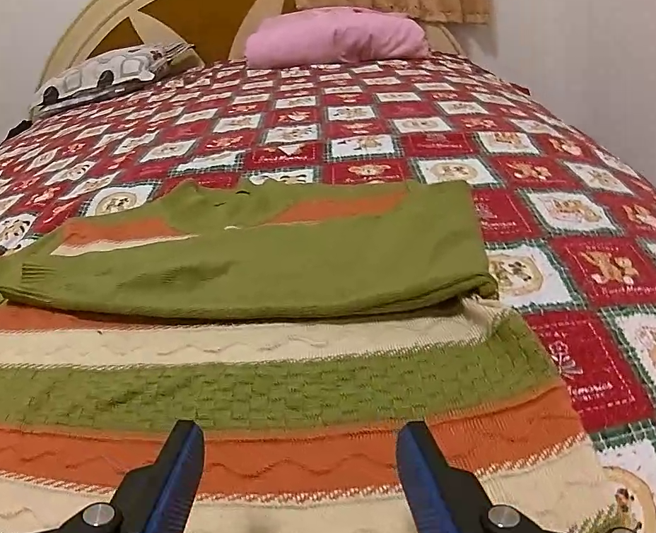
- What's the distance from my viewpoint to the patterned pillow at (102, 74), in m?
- 1.295 meters
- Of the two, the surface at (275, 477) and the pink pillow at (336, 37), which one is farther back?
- the pink pillow at (336, 37)
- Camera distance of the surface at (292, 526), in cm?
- 14.5 centimeters
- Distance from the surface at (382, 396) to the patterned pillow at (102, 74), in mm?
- 1564 millimeters
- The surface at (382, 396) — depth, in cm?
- 20.0 centimeters
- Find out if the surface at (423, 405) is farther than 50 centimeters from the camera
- nope
